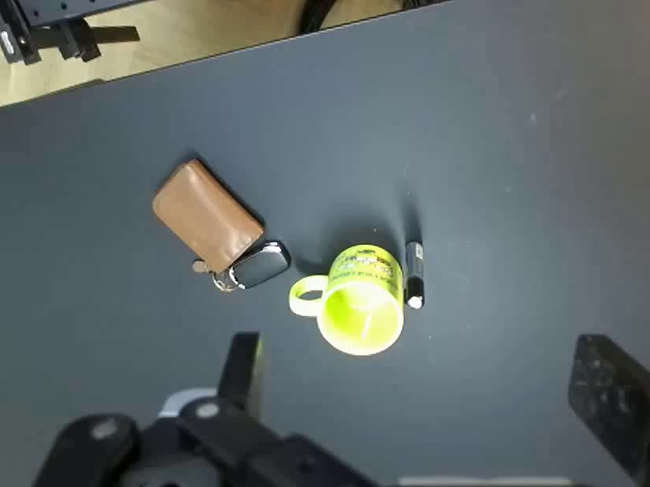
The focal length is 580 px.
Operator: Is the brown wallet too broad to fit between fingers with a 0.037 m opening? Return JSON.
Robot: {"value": true}
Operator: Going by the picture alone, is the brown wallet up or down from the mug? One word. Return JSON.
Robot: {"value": "up"}
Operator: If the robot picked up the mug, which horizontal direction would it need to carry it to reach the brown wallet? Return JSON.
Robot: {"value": "left"}
